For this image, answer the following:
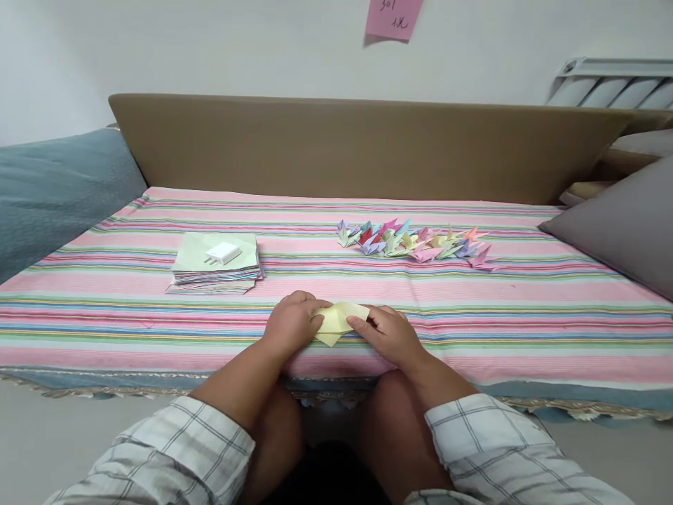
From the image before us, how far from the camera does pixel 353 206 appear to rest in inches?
28.79

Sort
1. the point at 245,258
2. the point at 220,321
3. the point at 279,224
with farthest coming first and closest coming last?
the point at 279,224
the point at 245,258
the point at 220,321

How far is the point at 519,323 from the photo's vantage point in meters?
0.411

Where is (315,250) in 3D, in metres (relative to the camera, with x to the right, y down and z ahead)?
(-0.053, -0.006, 0.531)

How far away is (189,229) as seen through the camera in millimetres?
559

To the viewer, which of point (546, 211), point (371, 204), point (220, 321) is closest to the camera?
point (220, 321)

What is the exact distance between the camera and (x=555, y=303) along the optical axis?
0.463 m

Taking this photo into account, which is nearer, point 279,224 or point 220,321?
point 220,321

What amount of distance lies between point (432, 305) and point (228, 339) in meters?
0.359

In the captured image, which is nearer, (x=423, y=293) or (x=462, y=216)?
(x=423, y=293)

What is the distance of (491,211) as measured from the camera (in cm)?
80.8

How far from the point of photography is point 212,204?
649 millimetres

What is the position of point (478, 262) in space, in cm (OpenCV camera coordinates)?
(30.0, 2.8, 51.7)

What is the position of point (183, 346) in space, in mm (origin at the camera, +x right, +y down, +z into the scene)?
(-228, 186, 310)

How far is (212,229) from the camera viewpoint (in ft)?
1.830

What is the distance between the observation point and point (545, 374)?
14.61 inches

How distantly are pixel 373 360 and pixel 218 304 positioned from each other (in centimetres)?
27.4

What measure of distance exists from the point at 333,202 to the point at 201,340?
59.6 cm

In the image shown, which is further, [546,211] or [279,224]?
[546,211]

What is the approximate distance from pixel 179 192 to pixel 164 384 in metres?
0.723

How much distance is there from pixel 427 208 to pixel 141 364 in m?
0.858

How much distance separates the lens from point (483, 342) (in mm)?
376

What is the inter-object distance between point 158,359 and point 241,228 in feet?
1.312
